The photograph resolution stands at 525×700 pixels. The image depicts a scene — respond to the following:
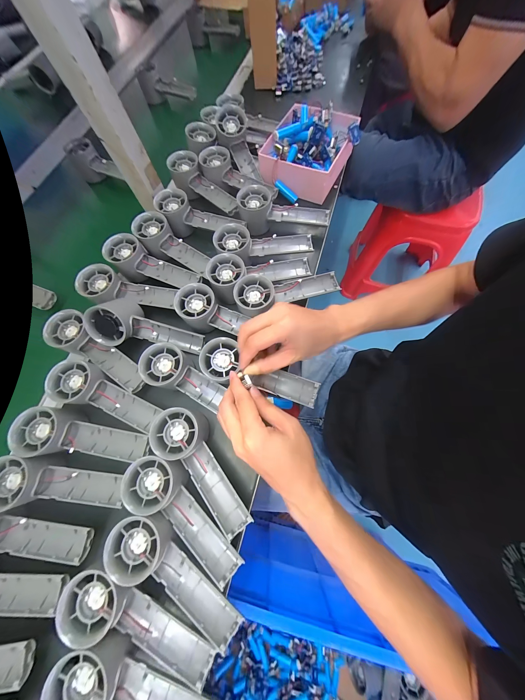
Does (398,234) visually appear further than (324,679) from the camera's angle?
Yes

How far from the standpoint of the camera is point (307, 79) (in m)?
0.541

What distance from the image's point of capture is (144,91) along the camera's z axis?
551 millimetres

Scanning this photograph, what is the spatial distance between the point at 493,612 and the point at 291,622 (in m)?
0.274

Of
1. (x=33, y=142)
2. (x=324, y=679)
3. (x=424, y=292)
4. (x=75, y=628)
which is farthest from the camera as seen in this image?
(x=33, y=142)

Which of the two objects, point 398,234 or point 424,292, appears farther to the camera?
point 398,234

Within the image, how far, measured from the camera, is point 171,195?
15.18 inches

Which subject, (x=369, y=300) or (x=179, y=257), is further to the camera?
(x=179, y=257)

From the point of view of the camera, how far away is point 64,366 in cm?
29.1

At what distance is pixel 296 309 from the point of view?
0.814 feet

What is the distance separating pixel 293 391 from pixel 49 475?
320mm

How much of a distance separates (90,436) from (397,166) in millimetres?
876

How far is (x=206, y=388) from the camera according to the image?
0.310m

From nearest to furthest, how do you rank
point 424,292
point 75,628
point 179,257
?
1. point 75,628
2. point 424,292
3. point 179,257

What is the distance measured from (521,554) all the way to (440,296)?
0.920ft

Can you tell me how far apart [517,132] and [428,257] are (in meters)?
0.627

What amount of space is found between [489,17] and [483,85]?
0.095 m

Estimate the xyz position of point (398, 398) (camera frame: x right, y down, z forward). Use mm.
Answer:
(200, 72, 327)

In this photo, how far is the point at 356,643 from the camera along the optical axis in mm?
311

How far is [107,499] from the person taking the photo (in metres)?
0.269

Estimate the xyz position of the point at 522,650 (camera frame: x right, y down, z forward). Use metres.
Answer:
(0.182, 0.210, 0.155)

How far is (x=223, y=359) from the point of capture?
30.0cm

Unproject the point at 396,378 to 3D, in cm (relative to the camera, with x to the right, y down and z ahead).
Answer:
(19.9, 4.3, 33.0)
